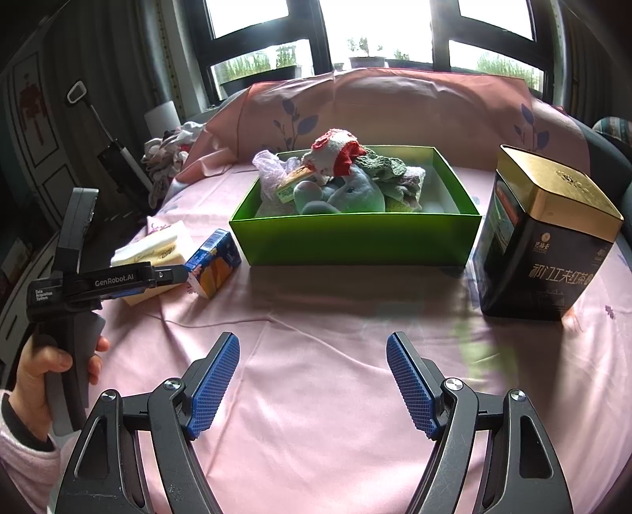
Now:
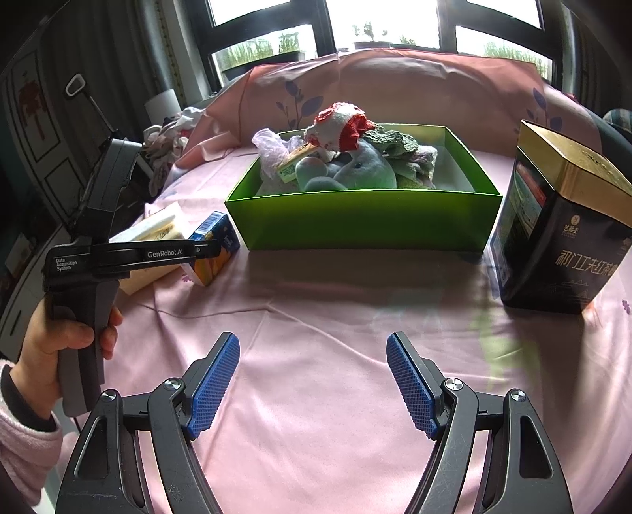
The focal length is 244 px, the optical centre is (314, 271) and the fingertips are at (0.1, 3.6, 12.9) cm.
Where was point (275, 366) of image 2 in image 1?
[275, 370]
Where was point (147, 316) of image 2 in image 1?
[154, 325]
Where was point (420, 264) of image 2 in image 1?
[405, 278]
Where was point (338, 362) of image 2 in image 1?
[331, 366]
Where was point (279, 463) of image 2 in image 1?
[280, 455]
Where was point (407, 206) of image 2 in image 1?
[394, 227]
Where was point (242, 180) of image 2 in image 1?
[243, 201]
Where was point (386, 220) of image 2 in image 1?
[375, 239]
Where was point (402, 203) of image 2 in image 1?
[389, 225]
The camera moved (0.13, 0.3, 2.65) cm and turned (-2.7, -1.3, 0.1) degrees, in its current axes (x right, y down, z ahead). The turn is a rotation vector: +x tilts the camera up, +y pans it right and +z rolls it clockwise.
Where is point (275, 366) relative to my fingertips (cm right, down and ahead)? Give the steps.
Match in image 1: (275, 370)
Lens distortion: too large to triangulate
Depth ≈ 18.0 cm
Right of the camera ≈ -3.0 cm
Down from the camera ≈ 7.5 cm
From the fingertips = (right, down, depth) - fingertips = (-3.0, 7.5, 18.0) - (0.1, 3.6, 12.9) = (-3.1, 3.9, 5.1) cm
Would the fingertips close on that exact spot? no
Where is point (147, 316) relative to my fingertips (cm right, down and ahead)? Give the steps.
Match in image 1: (154, 325)
Lens distortion: too large to triangulate
Depth ≈ 23.5 cm
Right of the camera ≈ -19.6 cm
Down from the camera ≈ 5.3 cm
From the fingertips = (right, down, depth) - fingertips = (-19.6, 5.3, 23.5) - (0.1, 3.6, 12.9) = (-19.7, 1.7, 10.6) cm
Would the fingertips close on that exact spot? no
